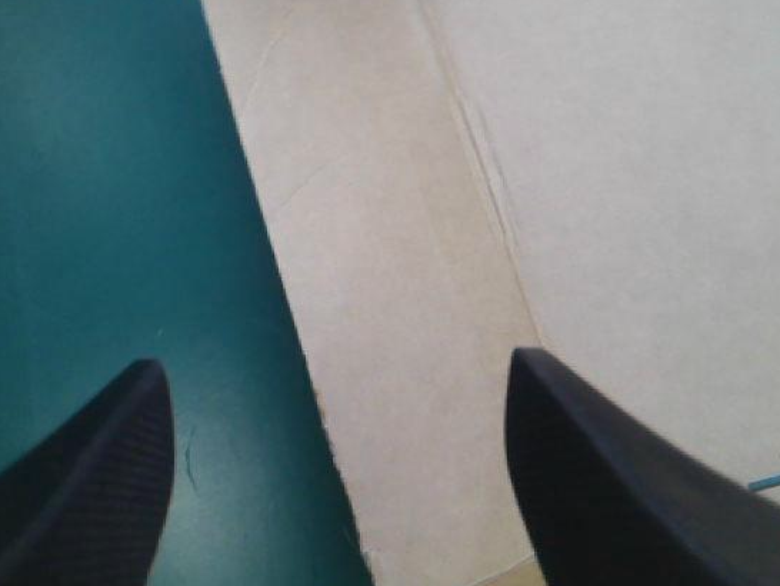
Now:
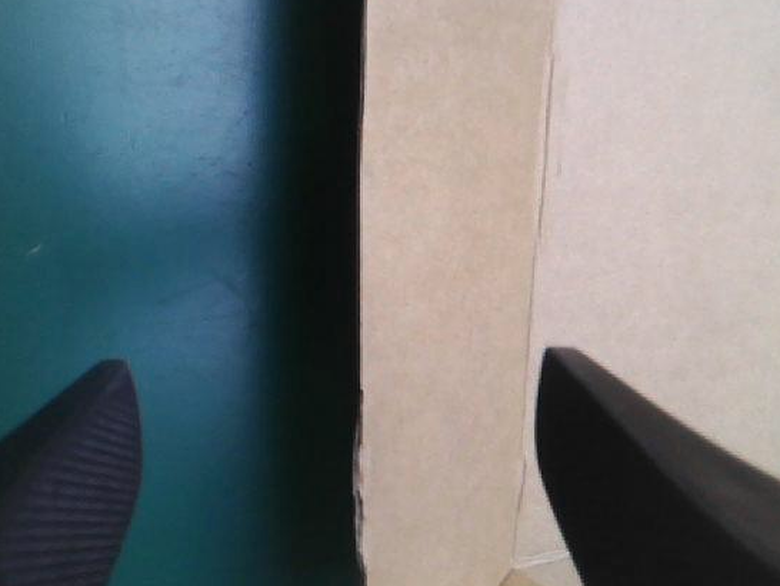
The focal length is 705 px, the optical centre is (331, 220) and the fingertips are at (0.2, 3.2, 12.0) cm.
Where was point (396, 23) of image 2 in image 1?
[267, 133]
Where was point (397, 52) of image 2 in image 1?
[275, 148]
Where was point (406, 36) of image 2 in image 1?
[280, 137]
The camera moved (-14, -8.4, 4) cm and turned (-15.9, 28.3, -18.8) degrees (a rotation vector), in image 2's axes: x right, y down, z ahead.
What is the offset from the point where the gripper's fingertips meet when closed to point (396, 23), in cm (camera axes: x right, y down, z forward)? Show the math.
Same point in image 1: (267, 133)
Lens distortion: small
With the camera's turn undone = (267, 133) rotated by (15.9, -28.3, 18.8) degrees = (-73, -207)
Parallax in x = -73 - 396 = -469 px
Pixels from centre = -73 - 331 = -404 px
Depth = (focal length · move right - pixels from centre · move ahead) / parallax = (705 · (-14) - (-404) · 4) / (-469) = (-9870 - (-1616)) / (-469) = -8254 / (-469) = 17.6 cm
Right of the camera = (x - centre x) · depth / focal length = (396 - 331) · 17.6 / 705 = 1.6 cm
Down from the camera = (y - centre y) · depth / focal length = (23 - 220) · 17.6 / 705 = -4.9 cm
From the fingertips = (right, down, depth) - fingertips = (1.6, -4.9, 17.6) - (0.2, 3.2, 12.0) = (1.4, -8.1, 5.6) cm
Between the fingers? no
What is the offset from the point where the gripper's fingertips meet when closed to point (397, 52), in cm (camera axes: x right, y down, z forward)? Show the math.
Same point in image 1: (275, 148)
Lens distortion: small
With the camera's turn undone = (275, 148) rotated by (15.9, -28.3, 18.8) degrees = (-66, -182)
Parallax in x = -66 - 397 = -463 px
Pixels from centre = -66 - 331 = -397 px
Depth = (focal length · move right - pixels from centre · move ahead) / parallax = (705 · (-14) - (-397) · 4) / (-463) = (-9870 - (-1588)) / (-463) = -8282 / (-463) = 17.9 cm
Right of the camera = (x - centre x) · depth / focal length = (397 - 331) · 17.9 / 705 = 1.7 cm
Down from the camera = (y - centre y) · depth / focal length = (52 - 220) · 17.9 / 705 = -4.3 cm
From the fingertips = (right, down, depth) - fingertips = (1.7, -4.3, 17.9) - (0.2, 3.2, 12.0) = (1.5, -7.5, 5.9) cm
Between the fingers? no
